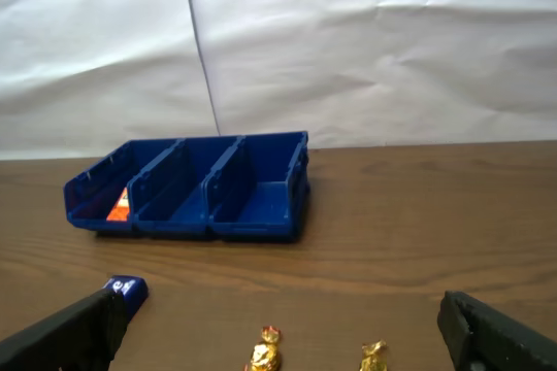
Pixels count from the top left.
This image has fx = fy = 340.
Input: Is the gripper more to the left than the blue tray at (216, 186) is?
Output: No
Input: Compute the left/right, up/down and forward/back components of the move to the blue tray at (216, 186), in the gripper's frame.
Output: Left 0.087 m, down 0.111 m and forward 0.275 m
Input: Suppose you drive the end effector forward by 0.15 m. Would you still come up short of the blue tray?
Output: Yes
